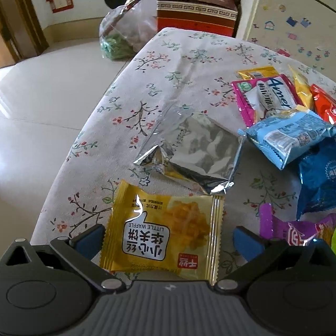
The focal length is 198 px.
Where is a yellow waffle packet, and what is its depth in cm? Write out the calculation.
Location: (161, 232)
Endpoints: (158, 269), (168, 195)
Size in pixels = √((168 - 158)² + (269 - 195)²) = 75 px
True size ≈ 5.1 cm
Depth = focal length × true size / size in pixels = 198 × 5.1 / 75 = 13.5 cm
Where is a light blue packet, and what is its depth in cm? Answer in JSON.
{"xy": [287, 134], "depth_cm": 13.7}
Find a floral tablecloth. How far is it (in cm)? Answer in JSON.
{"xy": [176, 66], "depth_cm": 22.6}
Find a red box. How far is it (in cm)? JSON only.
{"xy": [195, 18], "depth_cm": 37.7}
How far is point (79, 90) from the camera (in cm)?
59.2
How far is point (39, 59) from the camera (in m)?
0.704
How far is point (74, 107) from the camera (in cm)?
56.1
